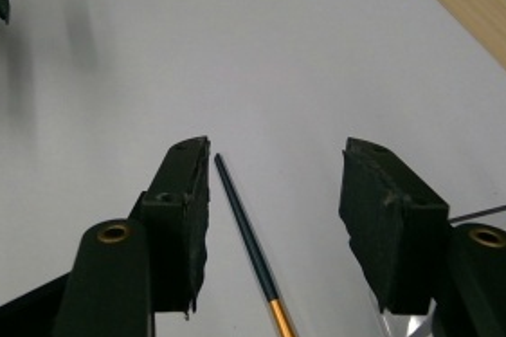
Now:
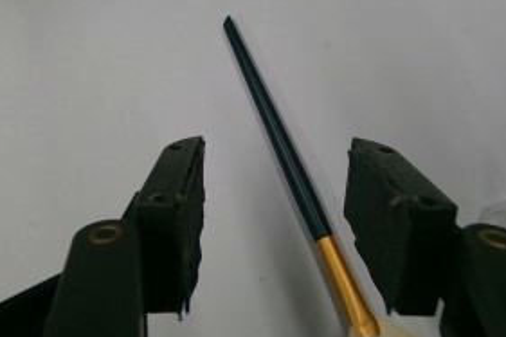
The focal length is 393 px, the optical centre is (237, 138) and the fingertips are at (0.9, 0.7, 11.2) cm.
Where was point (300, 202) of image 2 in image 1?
[257, 270]
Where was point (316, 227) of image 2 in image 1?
[268, 292]
